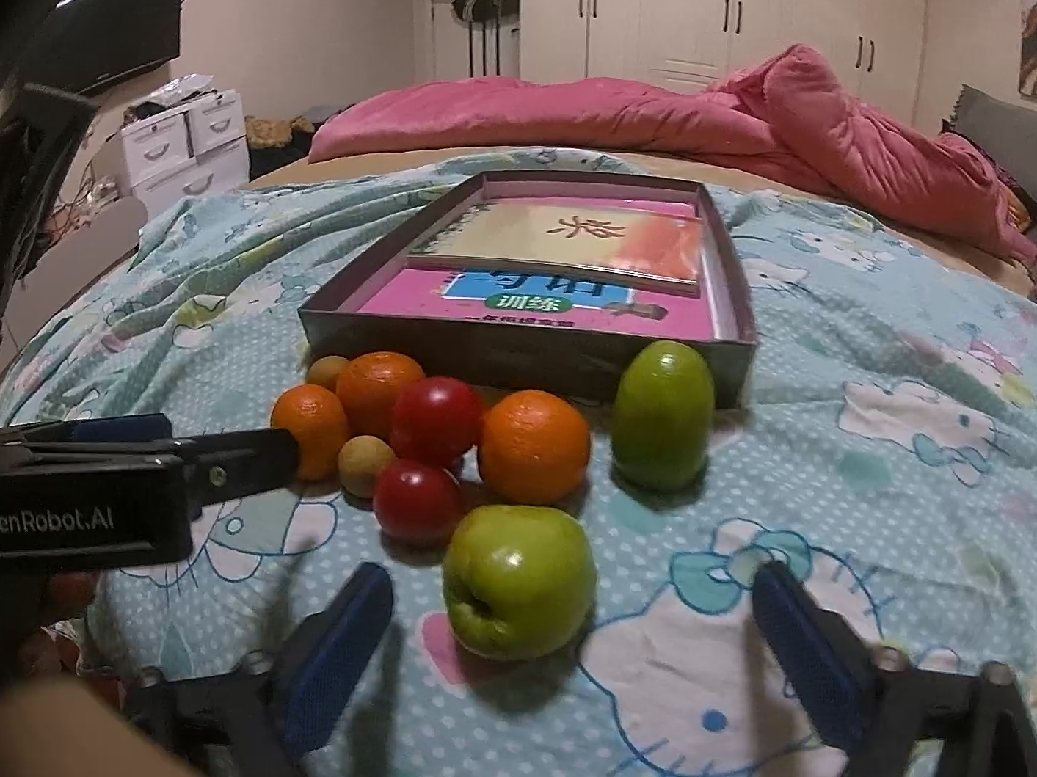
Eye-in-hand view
(1) What would you say the width of the green apple near [519, 568] is? Give it in inches. Answer in JSON.
Solution: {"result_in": 1.5}
